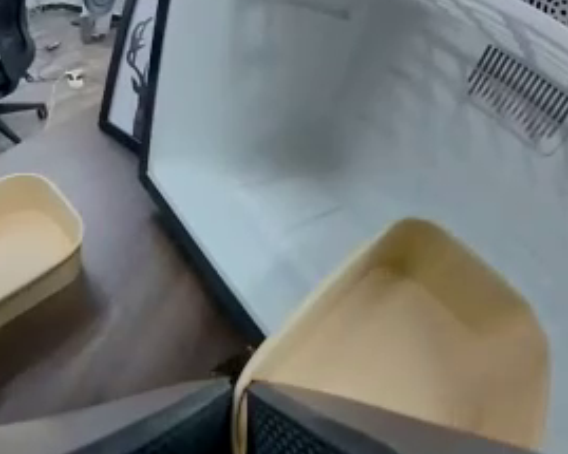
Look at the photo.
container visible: yes
